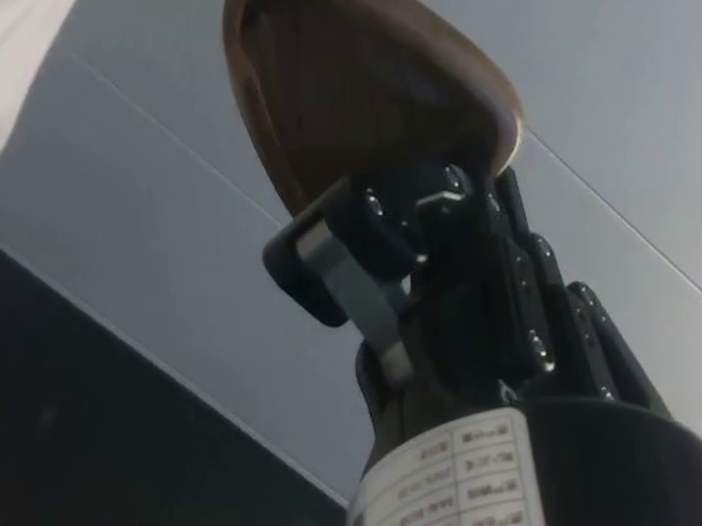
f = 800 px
Depth to the point at [677, 349], please.
4.1 feet
is the camera less than 6 feet away from the point at [53, 206]
yes
Need depth of the point at [259, 425] from the camera.
4.9 feet
Need to know how much deeper the point at [218, 301] is than the point at [571, 4].
1.0 feet
